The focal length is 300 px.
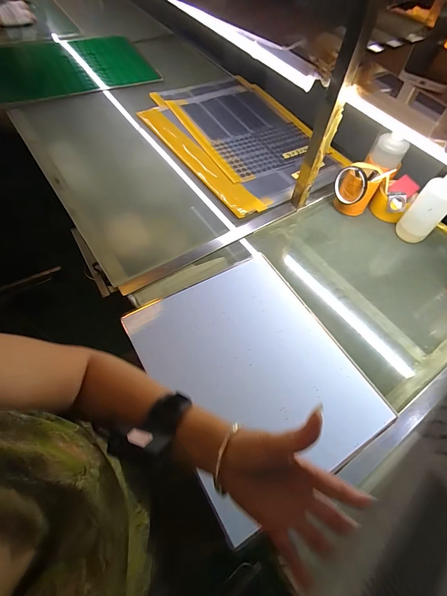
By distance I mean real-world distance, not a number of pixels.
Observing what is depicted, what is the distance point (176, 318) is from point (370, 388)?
0.38 metres

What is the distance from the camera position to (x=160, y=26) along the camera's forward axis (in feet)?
4.27

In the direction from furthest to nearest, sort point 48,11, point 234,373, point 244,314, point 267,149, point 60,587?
point 48,11, point 267,149, point 244,314, point 234,373, point 60,587

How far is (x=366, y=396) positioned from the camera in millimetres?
520

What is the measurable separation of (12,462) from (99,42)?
1.29 metres

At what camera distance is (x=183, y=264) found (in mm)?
642

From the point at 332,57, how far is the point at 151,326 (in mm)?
582

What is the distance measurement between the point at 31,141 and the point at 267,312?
2.542 ft

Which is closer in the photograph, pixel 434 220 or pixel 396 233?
pixel 434 220

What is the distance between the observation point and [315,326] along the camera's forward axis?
0.60 meters

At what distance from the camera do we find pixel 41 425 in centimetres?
25.5

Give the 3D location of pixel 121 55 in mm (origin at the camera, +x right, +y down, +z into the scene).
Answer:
(-348, -829, 1014)

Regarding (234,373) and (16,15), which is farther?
(16,15)

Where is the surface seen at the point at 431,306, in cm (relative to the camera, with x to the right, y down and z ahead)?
(48.5, 2.0, 69.2)

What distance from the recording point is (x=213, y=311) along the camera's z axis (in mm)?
592

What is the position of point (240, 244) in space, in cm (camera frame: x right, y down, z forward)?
(3.9, -12.3, 68.4)

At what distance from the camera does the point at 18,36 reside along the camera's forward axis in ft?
3.37

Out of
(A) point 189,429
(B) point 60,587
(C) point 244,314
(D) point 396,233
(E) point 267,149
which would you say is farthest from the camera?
(E) point 267,149

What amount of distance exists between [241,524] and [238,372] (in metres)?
0.22

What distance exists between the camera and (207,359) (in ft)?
1.79

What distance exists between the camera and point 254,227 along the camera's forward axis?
28.06 inches

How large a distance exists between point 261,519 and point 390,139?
793 millimetres

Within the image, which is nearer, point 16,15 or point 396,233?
point 396,233
